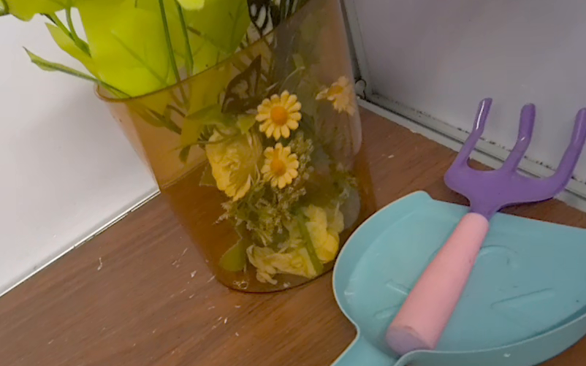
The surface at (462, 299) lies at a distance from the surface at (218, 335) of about 162 mm.
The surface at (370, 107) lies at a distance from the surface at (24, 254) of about 407 mm.
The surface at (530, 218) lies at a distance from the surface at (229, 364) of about 209 mm.
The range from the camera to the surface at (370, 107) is 561 mm.
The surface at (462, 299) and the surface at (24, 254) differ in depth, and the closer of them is the surface at (462, 299).
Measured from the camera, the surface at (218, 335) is 354 mm away.
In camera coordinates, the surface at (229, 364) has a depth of 329 mm.
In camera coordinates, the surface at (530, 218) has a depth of 353 mm.
